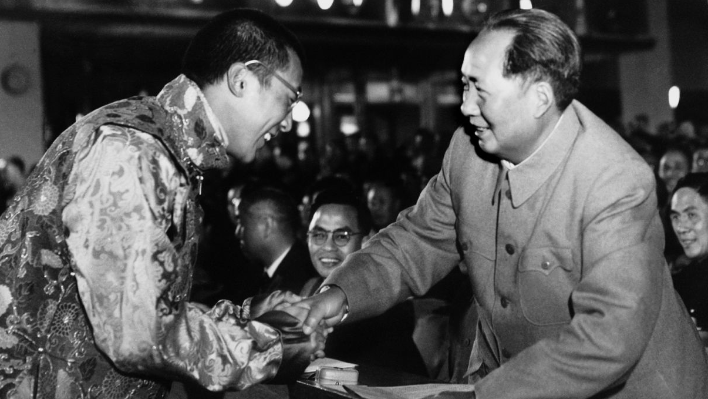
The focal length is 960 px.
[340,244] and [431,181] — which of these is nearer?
[431,181]

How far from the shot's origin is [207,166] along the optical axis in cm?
198

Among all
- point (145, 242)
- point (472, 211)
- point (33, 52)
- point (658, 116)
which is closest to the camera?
point (145, 242)

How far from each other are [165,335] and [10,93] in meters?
10.6

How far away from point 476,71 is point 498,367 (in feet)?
2.05

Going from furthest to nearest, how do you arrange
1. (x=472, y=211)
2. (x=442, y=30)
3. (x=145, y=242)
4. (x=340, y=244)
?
(x=442, y=30) > (x=340, y=244) > (x=472, y=211) > (x=145, y=242)

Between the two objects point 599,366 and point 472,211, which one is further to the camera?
point 472,211

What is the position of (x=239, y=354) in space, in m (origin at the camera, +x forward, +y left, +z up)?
(1.89, 0.23, -0.31)

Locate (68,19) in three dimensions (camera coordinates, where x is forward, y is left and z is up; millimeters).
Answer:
(11206, 3318, 2091)

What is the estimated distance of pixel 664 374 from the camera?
6.58 feet

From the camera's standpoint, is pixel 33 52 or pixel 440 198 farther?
pixel 33 52

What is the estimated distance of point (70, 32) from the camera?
1145 centimetres

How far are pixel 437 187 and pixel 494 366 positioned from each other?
482 mm

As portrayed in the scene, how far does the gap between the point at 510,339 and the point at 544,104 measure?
1.76 feet

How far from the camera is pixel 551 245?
204cm

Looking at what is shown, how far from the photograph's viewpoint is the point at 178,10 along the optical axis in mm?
11738

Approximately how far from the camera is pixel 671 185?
7.35 meters

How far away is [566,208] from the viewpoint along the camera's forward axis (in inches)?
79.4

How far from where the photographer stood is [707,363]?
6.98 ft

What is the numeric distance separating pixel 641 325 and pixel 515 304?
0.34 meters

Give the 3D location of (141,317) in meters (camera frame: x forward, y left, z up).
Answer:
(1.74, 0.39, -0.21)

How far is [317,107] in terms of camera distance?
47.4ft

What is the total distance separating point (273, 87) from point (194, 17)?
395 inches
